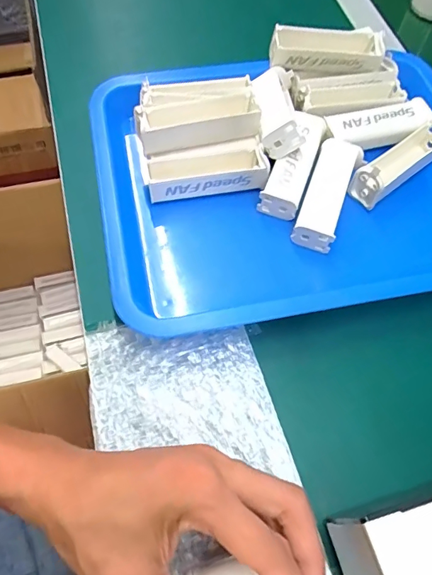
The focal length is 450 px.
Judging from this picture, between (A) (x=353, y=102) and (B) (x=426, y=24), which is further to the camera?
(B) (x=426, y=24)

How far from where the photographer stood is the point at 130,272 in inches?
13.65

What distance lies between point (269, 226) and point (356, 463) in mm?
203

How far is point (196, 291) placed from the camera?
42.2 centimetres

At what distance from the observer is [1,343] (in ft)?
3.292

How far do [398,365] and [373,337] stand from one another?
2.9cm

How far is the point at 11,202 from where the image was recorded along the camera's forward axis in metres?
0.824

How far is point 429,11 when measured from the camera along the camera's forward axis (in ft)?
1.848

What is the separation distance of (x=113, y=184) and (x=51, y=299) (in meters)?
0.704

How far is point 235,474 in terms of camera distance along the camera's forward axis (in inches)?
9.26

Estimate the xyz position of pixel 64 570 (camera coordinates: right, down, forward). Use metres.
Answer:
(-0.136, 0.255, 0.407)

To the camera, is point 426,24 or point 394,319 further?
point 426,24

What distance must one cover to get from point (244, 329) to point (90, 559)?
0.582 feet

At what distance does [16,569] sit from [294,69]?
0.512 m

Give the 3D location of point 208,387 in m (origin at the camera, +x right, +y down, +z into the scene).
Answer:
(-0.006, 0.071, 0.319)

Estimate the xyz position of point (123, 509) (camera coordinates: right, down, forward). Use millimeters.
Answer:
(-44, 106, 216)

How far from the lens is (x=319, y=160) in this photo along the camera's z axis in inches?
15.63

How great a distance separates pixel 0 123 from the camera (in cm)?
78.5

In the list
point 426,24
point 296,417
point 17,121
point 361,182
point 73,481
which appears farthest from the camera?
point 17,121

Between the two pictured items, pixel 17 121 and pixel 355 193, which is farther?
pixel 17 121

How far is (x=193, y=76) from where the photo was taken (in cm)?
43.3

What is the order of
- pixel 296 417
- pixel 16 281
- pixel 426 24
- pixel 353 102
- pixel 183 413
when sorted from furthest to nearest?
pixel 16 281 > pixel 426 24 > pixel 353 102 > pixel 296 417 > pixel 183 413

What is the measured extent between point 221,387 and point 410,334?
15.6 cm
